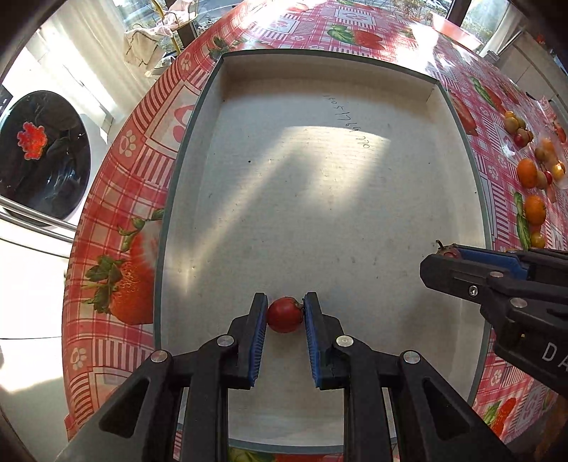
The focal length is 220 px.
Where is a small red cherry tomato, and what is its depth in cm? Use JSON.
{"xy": [285, 315], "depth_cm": 11.2}
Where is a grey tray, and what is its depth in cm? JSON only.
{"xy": [320, 178], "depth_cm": 14.6}
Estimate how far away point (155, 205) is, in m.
0.14
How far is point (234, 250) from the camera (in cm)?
13.9
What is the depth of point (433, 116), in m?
0.16
